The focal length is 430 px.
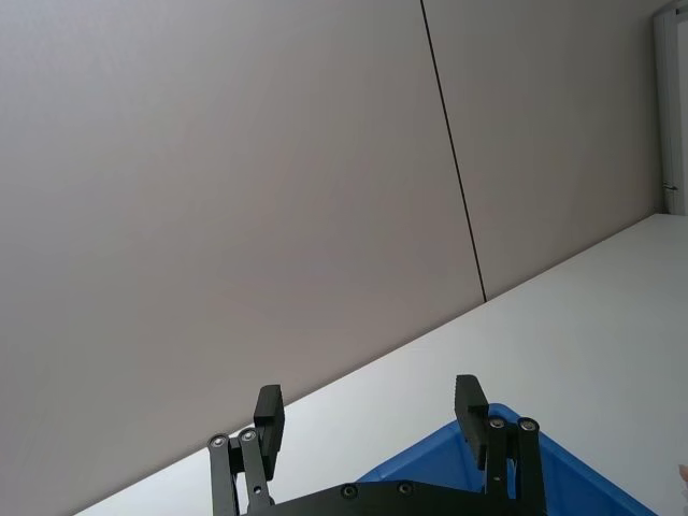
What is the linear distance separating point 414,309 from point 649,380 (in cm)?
29.2

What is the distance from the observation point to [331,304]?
57.4 cm

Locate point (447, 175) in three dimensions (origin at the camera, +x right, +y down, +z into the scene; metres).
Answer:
(0.147, -0.110, 0.613)

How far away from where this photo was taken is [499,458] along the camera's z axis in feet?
0.46

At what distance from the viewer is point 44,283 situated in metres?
0.44

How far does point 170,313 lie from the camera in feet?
1.62

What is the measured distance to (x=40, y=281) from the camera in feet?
1.44

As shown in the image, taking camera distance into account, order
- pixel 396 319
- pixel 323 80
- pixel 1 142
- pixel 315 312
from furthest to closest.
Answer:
pixel 396 319, pixel 315 312, pixel 323 80, pixel 1 142

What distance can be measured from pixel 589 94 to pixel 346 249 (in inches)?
19.32

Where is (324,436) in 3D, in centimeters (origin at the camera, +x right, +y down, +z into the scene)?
(-2.5, 21.4, 48.9)

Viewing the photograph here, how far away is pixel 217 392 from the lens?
52.9cm

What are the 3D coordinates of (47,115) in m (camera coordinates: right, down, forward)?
(-0.298, -0.136, 0.419)

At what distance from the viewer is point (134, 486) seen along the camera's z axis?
49.1 centimetres

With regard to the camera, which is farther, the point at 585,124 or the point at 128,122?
the point at 585,124

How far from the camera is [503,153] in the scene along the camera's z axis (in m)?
0.65

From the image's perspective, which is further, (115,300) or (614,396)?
(115,300)

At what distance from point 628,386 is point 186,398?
497 millimetres

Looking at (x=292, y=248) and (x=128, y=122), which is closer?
(x=128, y=122)

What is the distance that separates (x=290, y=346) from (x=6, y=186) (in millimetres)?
355

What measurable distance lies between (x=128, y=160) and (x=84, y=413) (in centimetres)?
28.7

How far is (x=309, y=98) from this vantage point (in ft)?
1.70

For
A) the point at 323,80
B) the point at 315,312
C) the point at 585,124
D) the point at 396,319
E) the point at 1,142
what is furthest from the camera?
the point at 585,124

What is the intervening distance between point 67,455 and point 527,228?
27.52 inches
